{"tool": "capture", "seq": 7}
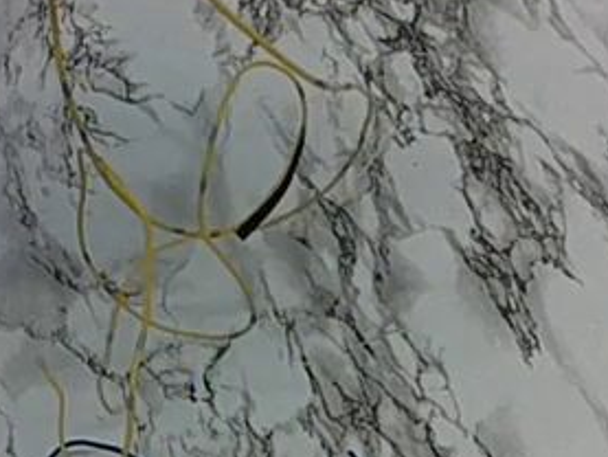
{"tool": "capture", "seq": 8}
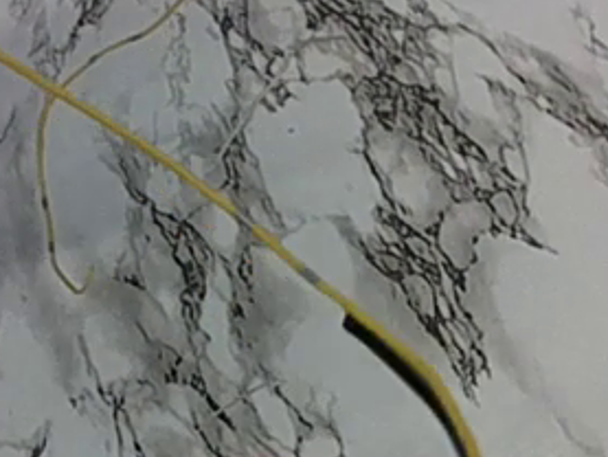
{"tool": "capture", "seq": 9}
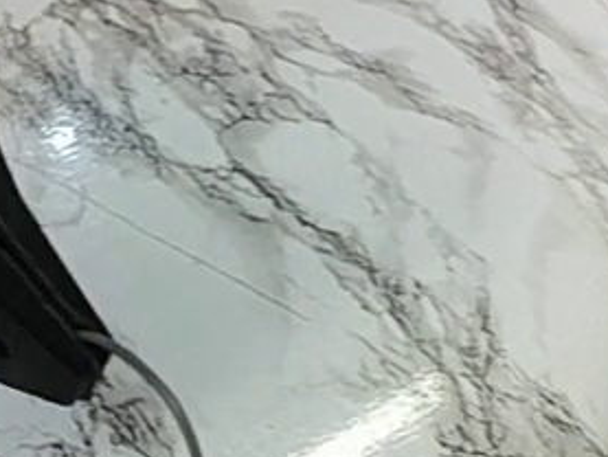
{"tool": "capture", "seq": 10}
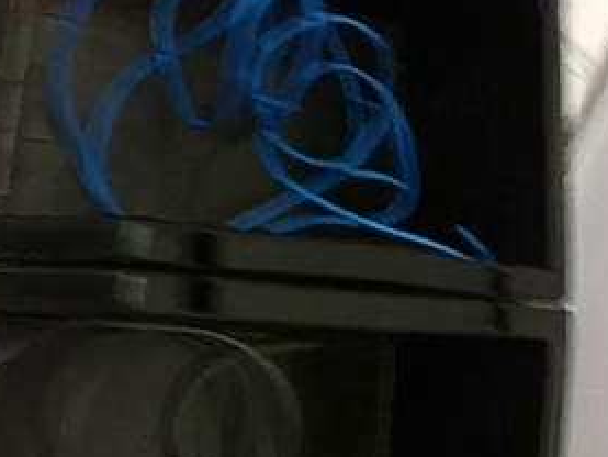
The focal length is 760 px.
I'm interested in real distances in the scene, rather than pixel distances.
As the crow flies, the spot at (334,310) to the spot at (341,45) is 0.136 meters.
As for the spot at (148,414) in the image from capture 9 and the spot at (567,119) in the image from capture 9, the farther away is the spot at (567,119) in the image from capture 9.
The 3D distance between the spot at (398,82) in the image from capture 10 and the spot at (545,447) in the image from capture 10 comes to 0.146 meters.
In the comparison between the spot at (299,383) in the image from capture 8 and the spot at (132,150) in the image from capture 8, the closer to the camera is the spot at (299,383) in the image from capture 8.
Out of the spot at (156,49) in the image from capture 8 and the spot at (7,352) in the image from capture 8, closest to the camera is the spot at (7,352) in the image from capture 8.
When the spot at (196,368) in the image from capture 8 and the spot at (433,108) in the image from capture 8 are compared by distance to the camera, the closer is the spot at (196,368) in the image from capture 8.
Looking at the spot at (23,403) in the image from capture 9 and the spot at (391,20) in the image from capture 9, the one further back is the spot at (391,20) in the image from capture 9.
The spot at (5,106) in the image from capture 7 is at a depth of 0.333 meters.
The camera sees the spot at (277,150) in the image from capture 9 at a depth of 0.353 meters.
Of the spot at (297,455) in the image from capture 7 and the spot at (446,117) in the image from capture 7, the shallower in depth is the spot at (297,455) in the image from capture 7.
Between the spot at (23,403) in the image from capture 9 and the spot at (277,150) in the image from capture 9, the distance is 0.161 meters.
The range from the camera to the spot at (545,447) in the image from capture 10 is 0.211 meters.
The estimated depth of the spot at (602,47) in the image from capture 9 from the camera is 0.418 meters.
